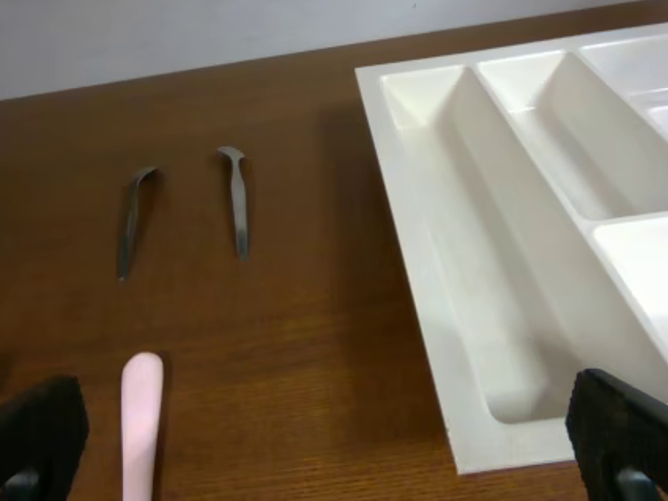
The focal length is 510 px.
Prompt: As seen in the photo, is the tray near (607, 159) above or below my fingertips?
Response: In the photo, the tray near (607, 159) is above the fingertips.

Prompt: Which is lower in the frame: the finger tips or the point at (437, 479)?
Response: In the frame, the point at (437, 479) appears lower than the finger tips.

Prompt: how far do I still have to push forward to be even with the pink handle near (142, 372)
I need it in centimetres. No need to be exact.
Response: About 14 centimetres, forward only.

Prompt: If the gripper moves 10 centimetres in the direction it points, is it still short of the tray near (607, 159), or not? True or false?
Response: true

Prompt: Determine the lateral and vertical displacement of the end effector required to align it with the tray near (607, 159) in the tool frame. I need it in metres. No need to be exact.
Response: To center the tray near (607, 159) on the tool axis, the gripper moves 0.19 metres to the right and 0.05 metres down.

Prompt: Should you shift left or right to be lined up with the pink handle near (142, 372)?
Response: Looks like left.

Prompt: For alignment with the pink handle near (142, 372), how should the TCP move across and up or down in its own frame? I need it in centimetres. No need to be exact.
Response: It's 10 centimetres to the left and 12 centimetres down in the gripper's frame.

